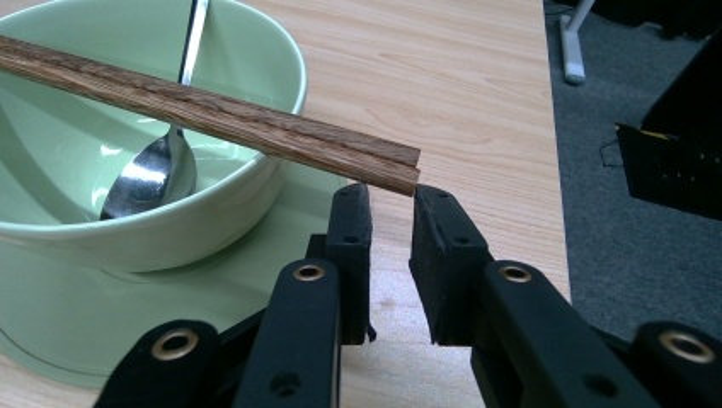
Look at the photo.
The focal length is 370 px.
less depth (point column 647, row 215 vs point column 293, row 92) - point column 293, row 92
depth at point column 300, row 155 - 3.3 inches
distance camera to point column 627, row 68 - 58.8 inches
